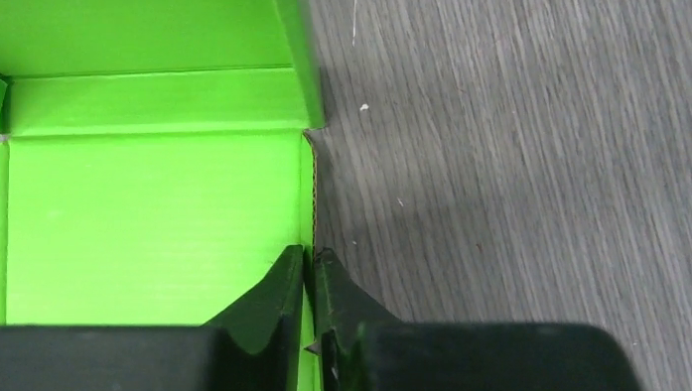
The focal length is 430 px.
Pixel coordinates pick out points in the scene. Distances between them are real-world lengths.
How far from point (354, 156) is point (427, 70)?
40 mm

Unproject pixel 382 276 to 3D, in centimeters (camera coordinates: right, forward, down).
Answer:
(1.3, 15.5, 2.9)

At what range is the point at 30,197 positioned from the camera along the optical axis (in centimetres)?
15.5

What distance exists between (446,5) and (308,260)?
0.339 ft

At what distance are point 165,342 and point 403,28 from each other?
0.148m

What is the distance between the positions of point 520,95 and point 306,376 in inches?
4.98

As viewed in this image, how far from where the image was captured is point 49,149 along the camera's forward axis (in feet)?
0.511

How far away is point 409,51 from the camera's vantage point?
0.157 m

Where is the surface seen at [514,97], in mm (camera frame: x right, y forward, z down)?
(59, 156, -34)

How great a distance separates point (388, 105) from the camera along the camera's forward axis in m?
0.157

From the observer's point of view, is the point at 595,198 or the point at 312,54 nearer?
the point at 312,54

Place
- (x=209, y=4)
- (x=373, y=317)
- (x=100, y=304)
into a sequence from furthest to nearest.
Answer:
1. (x=100, y=304)
2. (x=209, y=4)
3. (x=373, y=317)

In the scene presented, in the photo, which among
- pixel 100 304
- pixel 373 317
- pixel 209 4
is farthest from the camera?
pixel 100 304

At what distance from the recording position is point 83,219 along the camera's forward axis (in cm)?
15.4

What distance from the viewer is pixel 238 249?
15.2 centimetres

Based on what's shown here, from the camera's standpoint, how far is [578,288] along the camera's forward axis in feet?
0.505

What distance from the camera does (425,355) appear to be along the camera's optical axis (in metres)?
0.033

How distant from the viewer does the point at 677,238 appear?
0.154 m

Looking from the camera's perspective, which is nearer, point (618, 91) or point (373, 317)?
point (373, 317)

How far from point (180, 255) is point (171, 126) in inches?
1.88

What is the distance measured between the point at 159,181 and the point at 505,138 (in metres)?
0.126

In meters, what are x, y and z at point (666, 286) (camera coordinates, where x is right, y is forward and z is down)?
(0.110, 0.153, 0.031)

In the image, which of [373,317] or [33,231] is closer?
[373,317]
